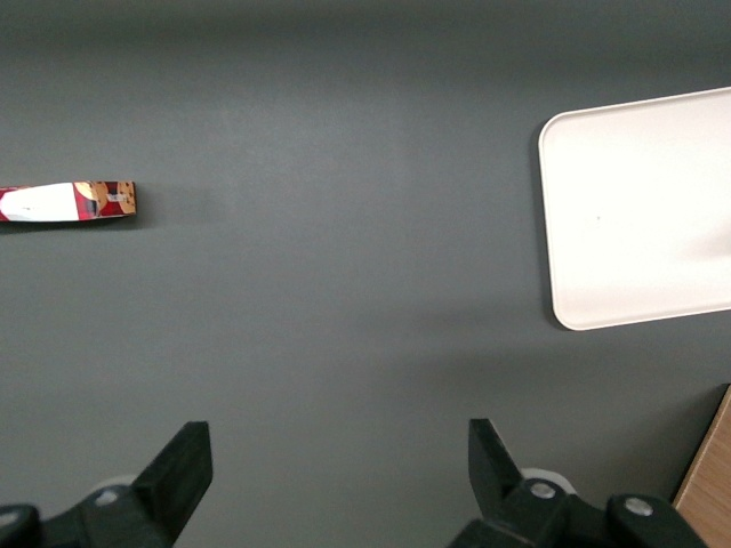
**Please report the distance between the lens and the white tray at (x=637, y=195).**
53.7 cm.

